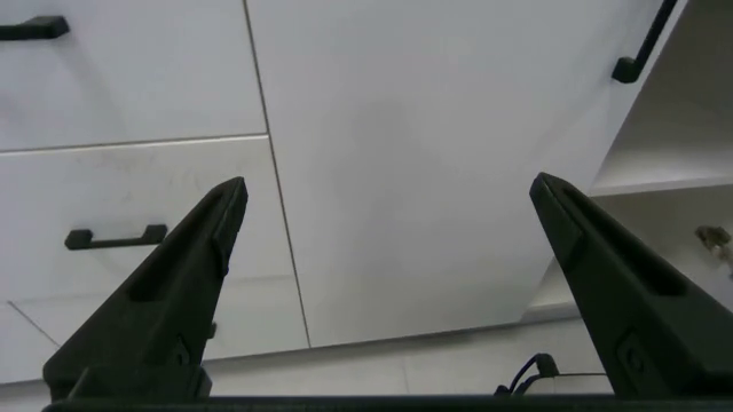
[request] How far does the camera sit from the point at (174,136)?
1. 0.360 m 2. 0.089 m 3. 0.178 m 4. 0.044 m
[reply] 1. 0.360 m
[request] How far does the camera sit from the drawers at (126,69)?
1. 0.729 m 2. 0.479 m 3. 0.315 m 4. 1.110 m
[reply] 3. 0.315 m
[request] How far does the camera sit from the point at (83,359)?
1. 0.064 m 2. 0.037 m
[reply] 1. 0.064 m
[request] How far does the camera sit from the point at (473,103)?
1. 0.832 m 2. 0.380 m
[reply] 2. 0.380 m
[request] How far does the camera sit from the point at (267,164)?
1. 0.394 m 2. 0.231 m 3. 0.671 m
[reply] 1. 0.394 m
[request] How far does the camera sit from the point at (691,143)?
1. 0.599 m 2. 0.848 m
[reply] 1. 0.599 m
